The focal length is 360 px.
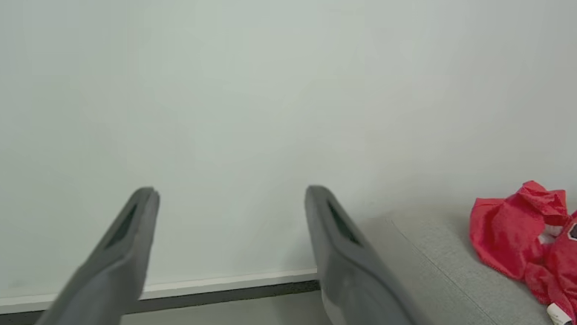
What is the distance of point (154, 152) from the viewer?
1.745 feet

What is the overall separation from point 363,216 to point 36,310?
0.682 meters

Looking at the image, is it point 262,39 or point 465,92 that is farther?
point 465,92

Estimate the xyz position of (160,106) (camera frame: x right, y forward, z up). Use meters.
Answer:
(-0.184, 0.500, 0.081)

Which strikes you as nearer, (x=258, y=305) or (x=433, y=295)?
(x=433, y=295)

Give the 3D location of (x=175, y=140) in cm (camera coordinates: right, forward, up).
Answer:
(-17.4, 53.9, 3.5)

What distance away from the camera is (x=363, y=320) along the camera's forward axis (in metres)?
0.072

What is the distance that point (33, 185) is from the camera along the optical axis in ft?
1.526

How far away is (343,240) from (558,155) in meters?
1.222

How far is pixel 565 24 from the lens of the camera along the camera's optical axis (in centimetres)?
82.0

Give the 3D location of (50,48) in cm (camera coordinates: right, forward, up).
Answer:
(-28.9, 39.7, 14.1)

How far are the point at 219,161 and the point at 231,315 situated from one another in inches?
14.42

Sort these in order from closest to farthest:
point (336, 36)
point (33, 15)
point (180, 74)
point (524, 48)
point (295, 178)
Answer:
point (33, 15), point (180, 74), point (336, 36), point (295, 178), point (524, 48)

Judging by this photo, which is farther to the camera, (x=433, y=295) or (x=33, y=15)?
(x=433, y=295)

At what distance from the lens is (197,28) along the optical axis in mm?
472

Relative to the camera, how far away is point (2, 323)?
54.0 cm

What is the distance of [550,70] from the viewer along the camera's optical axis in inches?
34.50

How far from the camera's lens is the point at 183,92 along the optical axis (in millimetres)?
508

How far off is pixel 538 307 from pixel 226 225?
473mm

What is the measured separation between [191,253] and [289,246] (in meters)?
0.221

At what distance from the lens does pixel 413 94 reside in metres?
0.725

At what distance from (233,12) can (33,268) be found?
516 millimetres

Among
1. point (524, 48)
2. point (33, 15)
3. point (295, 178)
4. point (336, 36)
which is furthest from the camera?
point (524, 48)
